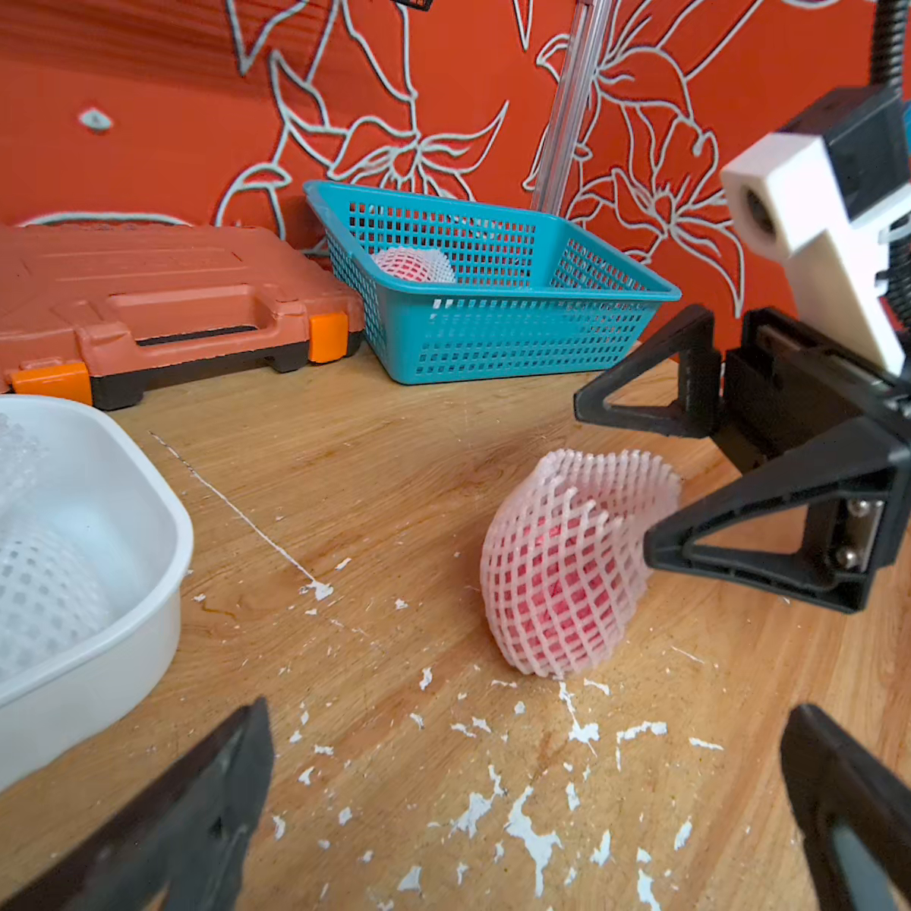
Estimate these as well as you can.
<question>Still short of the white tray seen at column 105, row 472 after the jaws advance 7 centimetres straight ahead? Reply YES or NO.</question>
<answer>YES</answer>
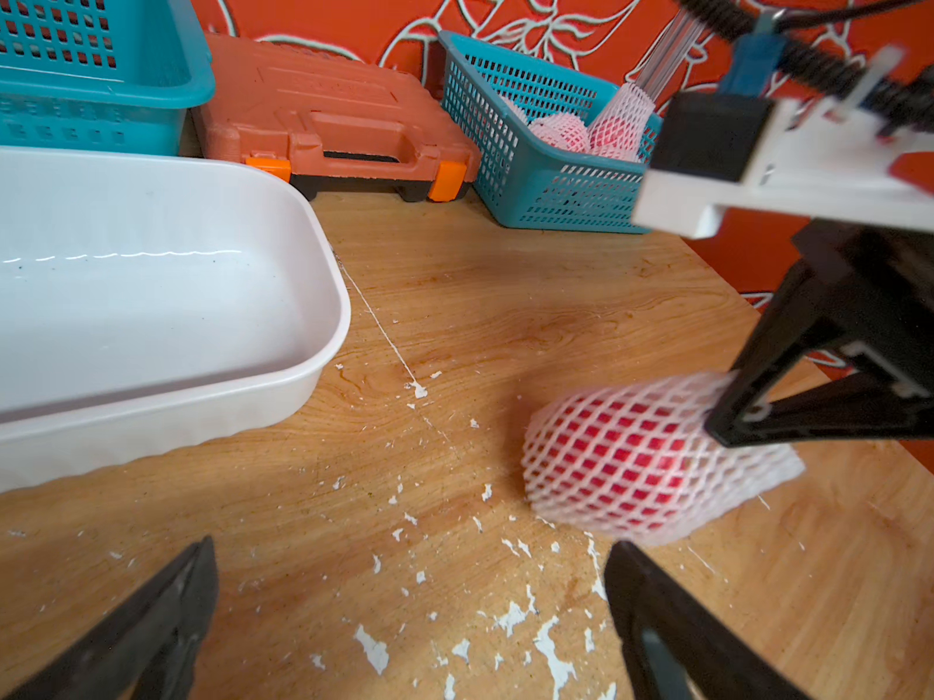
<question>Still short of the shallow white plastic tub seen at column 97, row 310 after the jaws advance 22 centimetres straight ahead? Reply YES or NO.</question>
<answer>NO</answer>
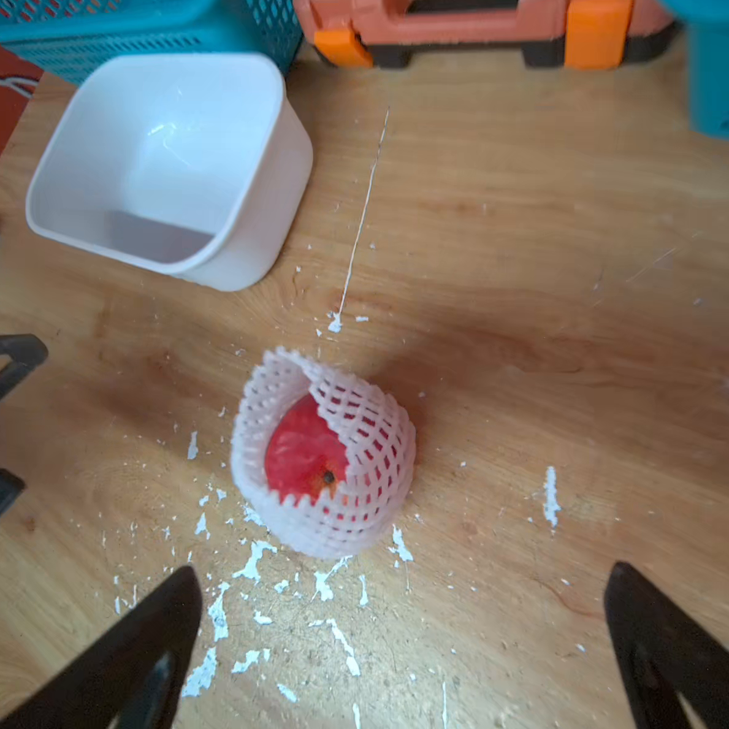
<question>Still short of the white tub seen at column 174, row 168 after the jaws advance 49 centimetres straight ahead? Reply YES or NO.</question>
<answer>NO</answer>
